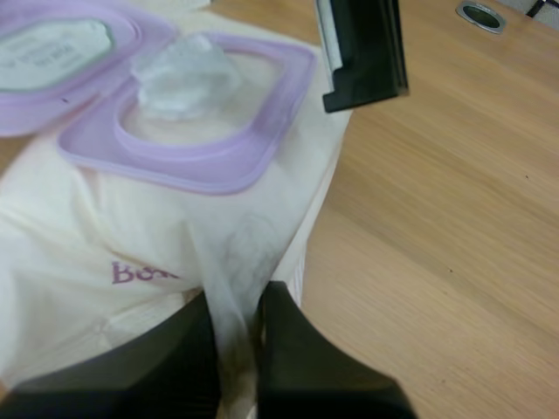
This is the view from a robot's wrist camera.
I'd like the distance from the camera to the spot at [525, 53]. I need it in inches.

I'd say 17.3 in.

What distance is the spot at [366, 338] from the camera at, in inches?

I'd say 7.2 in.

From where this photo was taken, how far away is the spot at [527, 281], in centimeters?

About 22.7 cm.

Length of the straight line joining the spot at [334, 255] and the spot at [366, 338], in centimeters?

The distance is about 5.0 cm.

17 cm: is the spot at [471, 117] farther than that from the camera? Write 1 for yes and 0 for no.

1

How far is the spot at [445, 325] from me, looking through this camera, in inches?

About 7.7 in.

